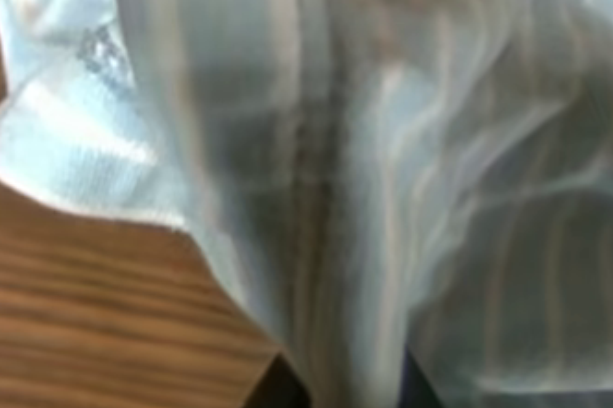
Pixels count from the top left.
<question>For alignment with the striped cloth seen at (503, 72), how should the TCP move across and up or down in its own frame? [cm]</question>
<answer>right 3.7; up 2.6</answer>
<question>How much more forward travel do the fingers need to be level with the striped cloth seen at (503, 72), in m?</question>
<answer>0.063</answer>
